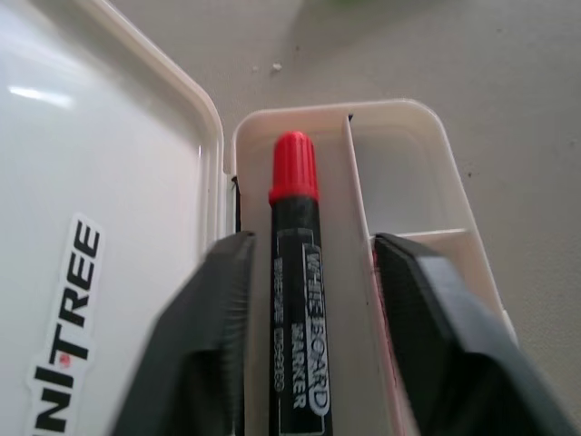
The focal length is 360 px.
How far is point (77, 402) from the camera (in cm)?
8.0
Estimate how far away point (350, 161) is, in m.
0.145
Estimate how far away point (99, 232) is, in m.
0.097
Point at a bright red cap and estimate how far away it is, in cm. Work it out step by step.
Location: (293, 170)
Endpoints: (273, 168), (315, 165)
Apparent span = sqrt((315 - 273)^2 + (168 - 165)^2) = 42 px
Real span ≈ 1.6 cm
Depth = focal length * real span / apparent span = 360 * 1.6 / 42 = 13.7 cm
